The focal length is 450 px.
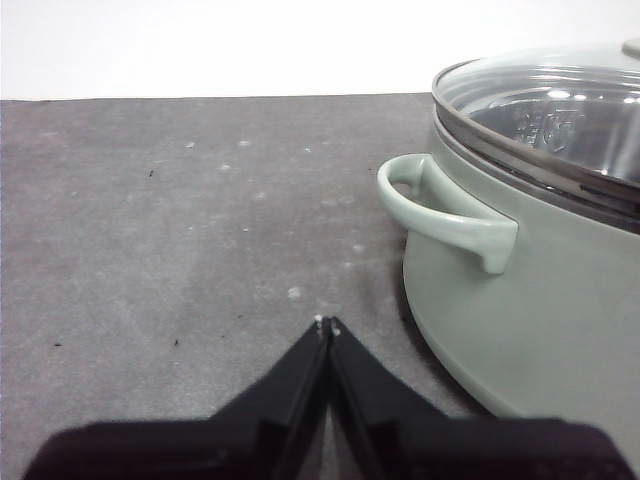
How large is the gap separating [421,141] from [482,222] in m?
0.411

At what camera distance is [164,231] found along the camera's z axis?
0.393m

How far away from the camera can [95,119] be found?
0.626m

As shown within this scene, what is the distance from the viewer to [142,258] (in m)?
0.360

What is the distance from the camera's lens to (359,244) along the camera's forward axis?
0.377 meters

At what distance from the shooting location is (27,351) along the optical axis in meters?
0.279

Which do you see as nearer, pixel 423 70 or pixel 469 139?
pixel 469 139

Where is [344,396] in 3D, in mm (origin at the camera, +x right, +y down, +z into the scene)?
(3, 32, 94)

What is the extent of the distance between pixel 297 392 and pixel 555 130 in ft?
0.991

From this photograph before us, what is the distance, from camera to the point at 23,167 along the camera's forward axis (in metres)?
0.497

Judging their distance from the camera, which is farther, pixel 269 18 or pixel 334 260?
pixel 269 18

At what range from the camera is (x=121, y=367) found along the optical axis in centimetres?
27.0

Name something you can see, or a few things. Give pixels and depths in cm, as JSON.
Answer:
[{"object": "lid", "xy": [560, 111], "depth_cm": 31.5}, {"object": "steamer", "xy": [530, 301], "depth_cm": 18.0}]

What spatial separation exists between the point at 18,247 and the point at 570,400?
40.2cm

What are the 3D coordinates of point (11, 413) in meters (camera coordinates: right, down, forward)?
(-0.169, 0.093, 0.243)

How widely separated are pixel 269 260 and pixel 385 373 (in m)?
0.270

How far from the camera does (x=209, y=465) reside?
52mm

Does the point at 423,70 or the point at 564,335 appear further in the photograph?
the point at 423,70
